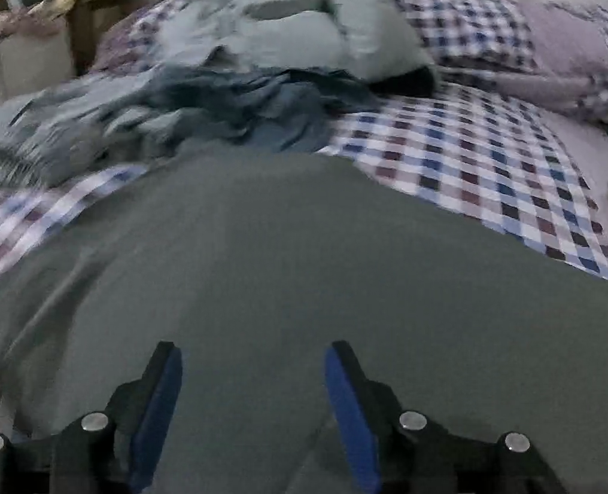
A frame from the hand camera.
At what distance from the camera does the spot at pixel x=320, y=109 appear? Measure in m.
The spot at pixel x=320, y=109 sits about 0.481 metres away.
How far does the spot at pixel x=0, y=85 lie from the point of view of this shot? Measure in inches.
Looks like 34.6 inches.
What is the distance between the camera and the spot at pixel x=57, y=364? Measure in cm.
It's 18.3 centimetres away.
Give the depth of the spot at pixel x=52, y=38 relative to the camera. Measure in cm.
I'd say 100.7 centimetres.
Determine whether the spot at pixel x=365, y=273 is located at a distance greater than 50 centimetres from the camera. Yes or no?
no
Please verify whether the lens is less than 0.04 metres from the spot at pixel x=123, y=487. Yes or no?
no
